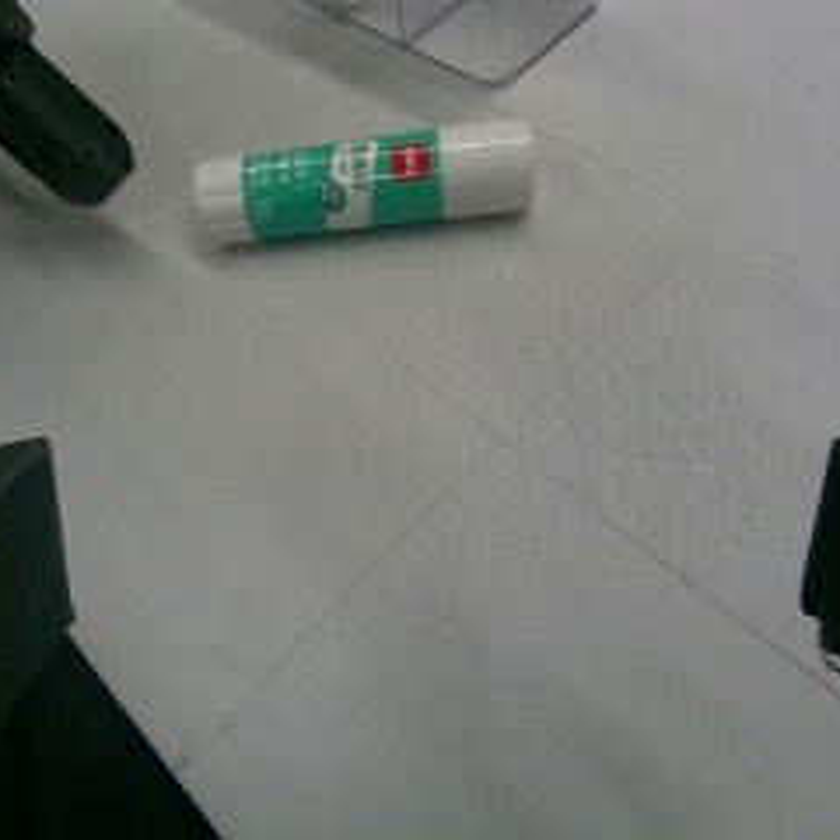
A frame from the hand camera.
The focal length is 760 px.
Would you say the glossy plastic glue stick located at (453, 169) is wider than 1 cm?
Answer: yes
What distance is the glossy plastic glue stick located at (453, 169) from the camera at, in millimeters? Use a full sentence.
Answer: The glossy plastic glue stick located at (453, 169) lies at roughly 209 mm from the camera.
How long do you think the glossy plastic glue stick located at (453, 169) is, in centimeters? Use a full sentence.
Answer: Tip to tip, the glossy plastic glue stick located at (453, 169) measures about 9.5 cm.
